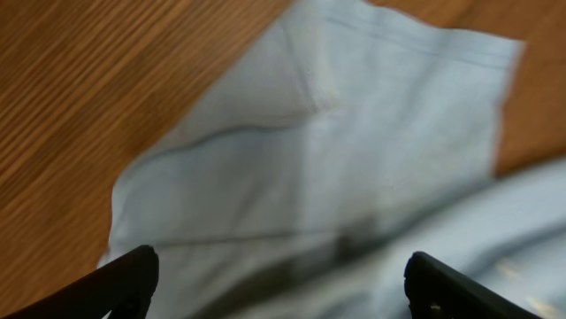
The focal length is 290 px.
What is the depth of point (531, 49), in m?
0.178
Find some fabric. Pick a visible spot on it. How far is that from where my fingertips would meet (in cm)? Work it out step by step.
Where the fingertips would meet: pixel (281, 262), depth ~ 9.5 cm
Fabric: pixel (334, 140), depth ~ 17.8 cm
Ahead = object depth - fingertip depth = 17.8 - 9.5 = 8.3 cm
Right of the fingertips ~ 3.2 cm
Down from the fingertips ~ -4.6 cm
Total distance = sqrt(ahead**2 + right**2 + down**2) = sqrt(8.3**2 + 3.2**2 + (-4.6)**2) = 10.0 cm
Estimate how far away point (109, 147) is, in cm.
17.1
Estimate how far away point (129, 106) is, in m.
0.169
